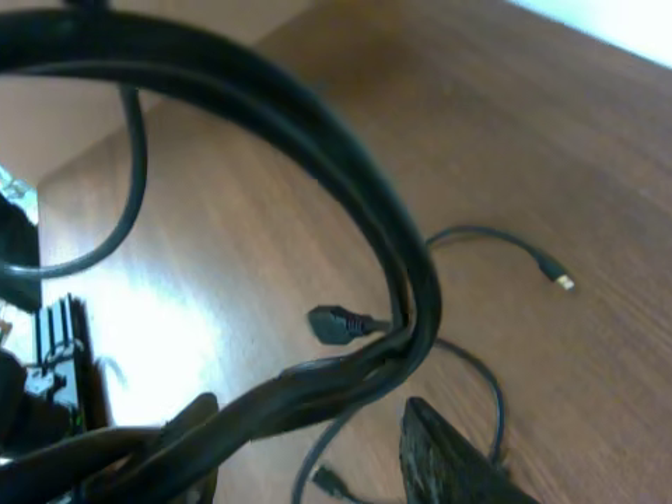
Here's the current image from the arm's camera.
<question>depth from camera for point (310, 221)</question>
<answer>55.2 cm.</answer>
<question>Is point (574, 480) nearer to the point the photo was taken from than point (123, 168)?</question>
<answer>Yes.</answer>
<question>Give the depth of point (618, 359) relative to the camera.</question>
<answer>36.8 cm.</answer>
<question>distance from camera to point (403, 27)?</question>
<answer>71.9 cm.</answer>
